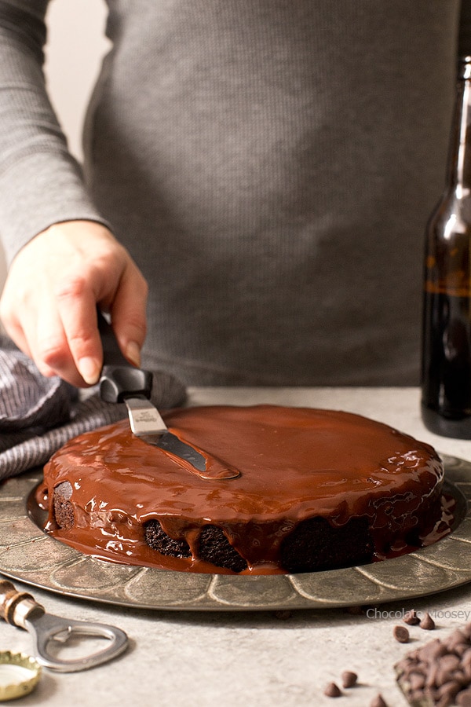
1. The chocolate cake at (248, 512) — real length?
about 8 in
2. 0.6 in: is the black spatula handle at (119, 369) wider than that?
yes
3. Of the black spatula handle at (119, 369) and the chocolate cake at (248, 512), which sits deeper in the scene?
the black spatula handle
